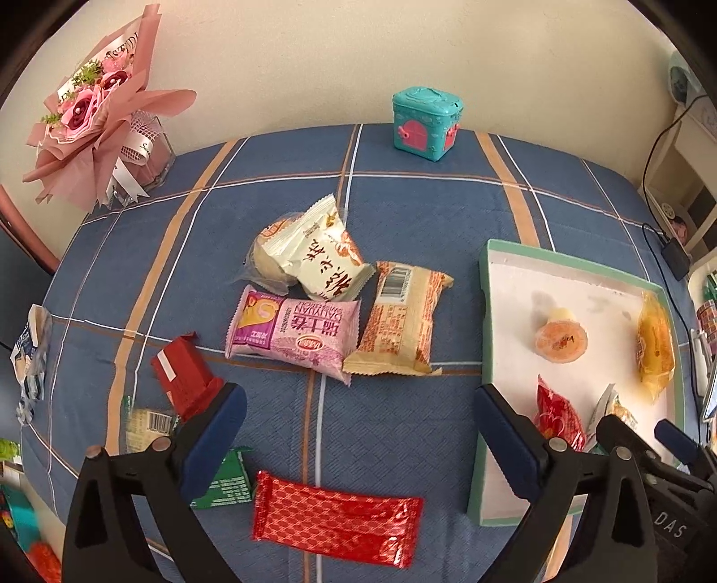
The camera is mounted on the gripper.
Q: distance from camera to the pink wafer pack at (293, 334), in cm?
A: Approx. 19 cm.
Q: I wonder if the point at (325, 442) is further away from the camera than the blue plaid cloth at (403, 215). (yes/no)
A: No.
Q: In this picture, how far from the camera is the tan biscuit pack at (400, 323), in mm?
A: Approx. 180 mm.
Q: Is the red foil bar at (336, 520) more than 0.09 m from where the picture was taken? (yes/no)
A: Yes.
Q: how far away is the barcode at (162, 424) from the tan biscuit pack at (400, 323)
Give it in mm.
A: Approx. 212 mm.
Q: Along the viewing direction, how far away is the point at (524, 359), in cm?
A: Approx. 20 cm.
